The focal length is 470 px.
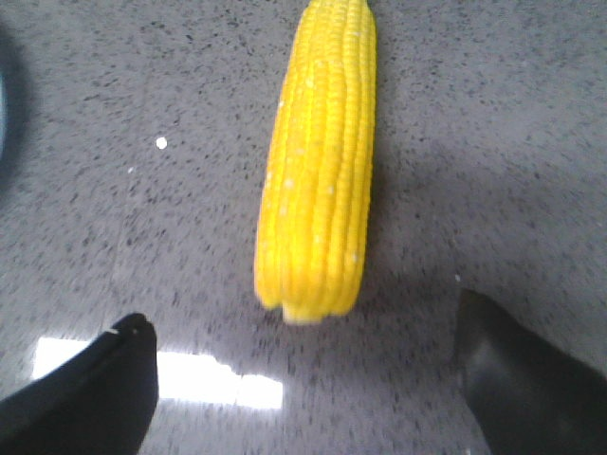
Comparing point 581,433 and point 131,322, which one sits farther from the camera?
point 131,322

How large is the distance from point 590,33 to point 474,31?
65 millimetres

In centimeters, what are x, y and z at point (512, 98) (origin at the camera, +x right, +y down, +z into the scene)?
(11.6, -6.5, 25.7)

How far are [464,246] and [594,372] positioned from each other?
6.53 inches

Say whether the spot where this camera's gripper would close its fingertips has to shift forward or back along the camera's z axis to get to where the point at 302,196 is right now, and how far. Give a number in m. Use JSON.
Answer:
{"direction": "forward", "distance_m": 0.088}

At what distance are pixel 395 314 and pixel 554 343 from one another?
0.262 ft

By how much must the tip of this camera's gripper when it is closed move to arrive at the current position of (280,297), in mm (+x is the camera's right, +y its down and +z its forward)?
(-12, 3, 87)

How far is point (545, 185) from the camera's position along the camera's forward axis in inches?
9.79

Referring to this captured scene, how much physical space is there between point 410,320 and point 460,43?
0.156 m

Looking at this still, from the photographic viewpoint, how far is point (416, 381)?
0.232 metres

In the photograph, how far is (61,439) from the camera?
7.5 centimetres

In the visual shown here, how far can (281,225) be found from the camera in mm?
205

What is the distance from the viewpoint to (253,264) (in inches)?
9.52

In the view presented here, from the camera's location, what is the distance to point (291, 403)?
23.1 centimetres

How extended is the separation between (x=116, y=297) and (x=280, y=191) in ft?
0.341

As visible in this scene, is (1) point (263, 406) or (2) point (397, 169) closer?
(1) point (263, 406)

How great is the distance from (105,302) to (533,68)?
0.856 feet

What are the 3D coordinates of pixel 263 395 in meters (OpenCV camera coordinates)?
(-0.018, 0.088, 0.231)

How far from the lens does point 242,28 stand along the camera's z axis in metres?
0.266

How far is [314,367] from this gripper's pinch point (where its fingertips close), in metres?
0.125

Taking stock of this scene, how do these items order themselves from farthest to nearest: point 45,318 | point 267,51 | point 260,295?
point 267,51
point 45,318
point 260,295

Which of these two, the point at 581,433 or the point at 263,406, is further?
the point at 263,406

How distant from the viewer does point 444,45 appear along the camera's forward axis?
10.36 inches

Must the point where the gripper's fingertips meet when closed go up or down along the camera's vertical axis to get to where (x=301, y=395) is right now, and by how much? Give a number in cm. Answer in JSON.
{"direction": "down", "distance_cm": 5.6}

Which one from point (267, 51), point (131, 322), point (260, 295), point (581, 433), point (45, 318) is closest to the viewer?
point (581, 433)

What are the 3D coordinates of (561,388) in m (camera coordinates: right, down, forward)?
(0.042, 0.028, 0.077)

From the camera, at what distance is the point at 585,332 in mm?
236
